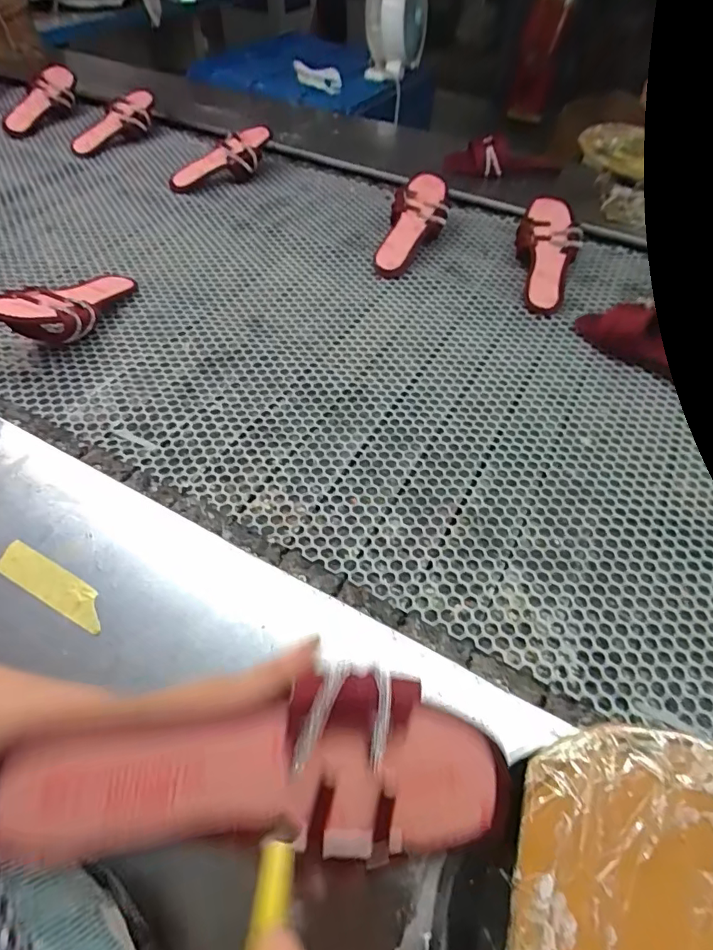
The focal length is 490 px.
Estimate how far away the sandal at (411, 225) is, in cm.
83.8
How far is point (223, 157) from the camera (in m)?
0.96
